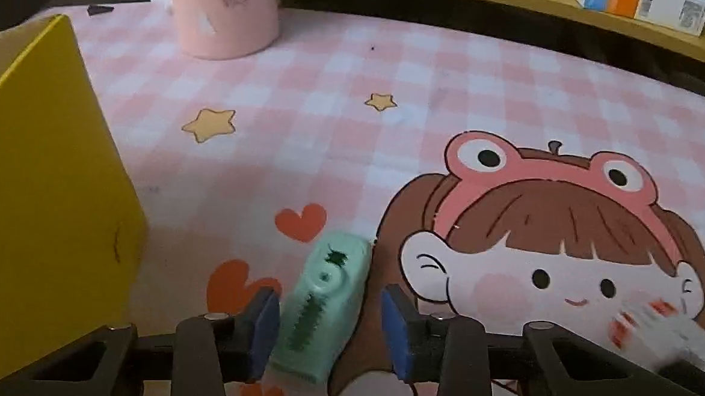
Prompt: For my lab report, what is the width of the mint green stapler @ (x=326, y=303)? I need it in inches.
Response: 1.2 inches or so.

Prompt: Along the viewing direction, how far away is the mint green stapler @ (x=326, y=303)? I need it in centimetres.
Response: It's about 17.4 centimetres away.

